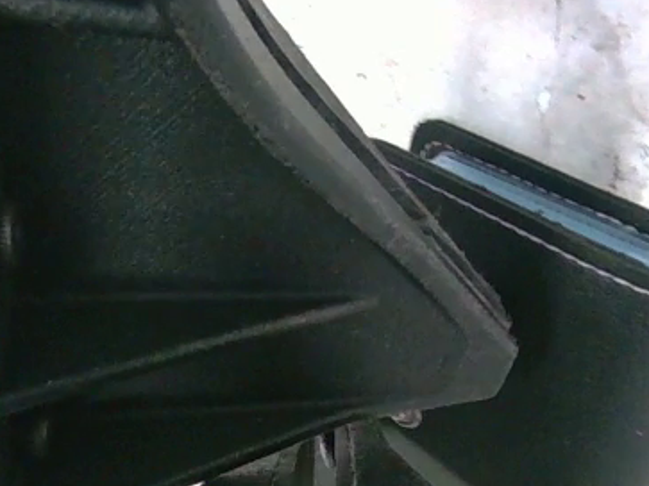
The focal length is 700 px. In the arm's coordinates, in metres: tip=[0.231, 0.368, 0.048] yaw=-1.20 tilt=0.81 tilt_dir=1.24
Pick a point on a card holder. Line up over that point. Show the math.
Card holder: pixel (628, 301)
Where the gripper would land: (417, 350)
Error right in the image ≈ 0.057 m
Error up in the image ≈ 0.034 m
Image right, in the arm's axes = (cos(yaw), sin(yaw)) = (cos(-1.20), sin(-1.20)) = (0.362, -0.932)
Image up, in the arm's axes = (-sin(yaw), cos(yaw)) = (0.932, 0.362)
Move = error right × image right + error up × image up = 0.057 × (0.362, -0.932) + 0.034 × (0.932, 0.362) = (0.052, -0.041) m
Goal = tip + move = (0.231, 0.368) + (0.052, -0.041) = (0.283, 0.327) m
Distance to move = √(0.052² + (-0.041)²) = 0.066 m
Lined up already (within 0.02 m)? 0.066 ≥ 0.02, so no
